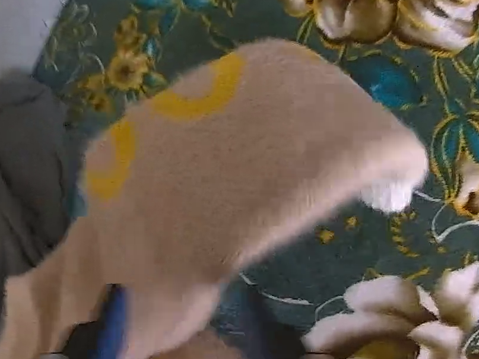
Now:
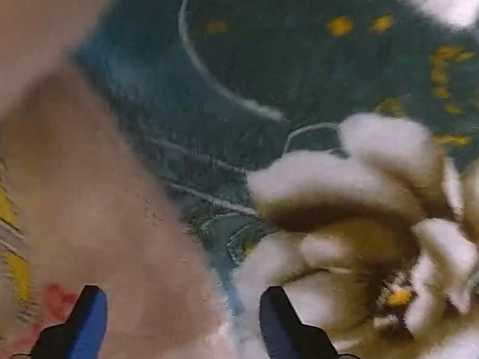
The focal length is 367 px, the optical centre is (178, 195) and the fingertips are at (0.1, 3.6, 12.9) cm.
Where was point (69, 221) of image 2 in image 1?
out of view
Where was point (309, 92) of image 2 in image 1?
[320, 282]
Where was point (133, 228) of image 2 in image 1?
out of view
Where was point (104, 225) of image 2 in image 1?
out of view
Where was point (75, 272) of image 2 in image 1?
out of view
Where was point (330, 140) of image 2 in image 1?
[340, 306]
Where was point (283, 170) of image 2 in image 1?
[318, 331]
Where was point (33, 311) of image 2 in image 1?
out of view
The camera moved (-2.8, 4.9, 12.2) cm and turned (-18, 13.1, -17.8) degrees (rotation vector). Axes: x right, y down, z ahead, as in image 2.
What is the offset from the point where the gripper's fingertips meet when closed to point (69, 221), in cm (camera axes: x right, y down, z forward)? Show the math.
In image 1: out of view, so can't triangulate
Estimated depth ≈ 18.3 cm
Right of the camera ≈ -5.6 cm
Down from the camera ≈ 1.4 cm
Offset = (right, down, depth) - fingertips = (-5.6, 1.4, 18.3) - (0.1, 3.6, 12.9) = (-5.7, -2.2, 5.4) cm
Between the fingers? no
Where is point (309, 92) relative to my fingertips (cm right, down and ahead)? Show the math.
In image 1: (320, 282)
Lens distortion: too large to triangulate
Estimated depth ≈ 15.6 cm
Right of the camera ≈ 6.0 cm
Down from the camera ≈ -4.7 cm
Offset = (right, down, depth) - fingertips = (6.0, -4.7, 15.6) - (0.1, 3.6, 12.9) = (5.9, -8.3, 2.7) cm
Between the fingers? no
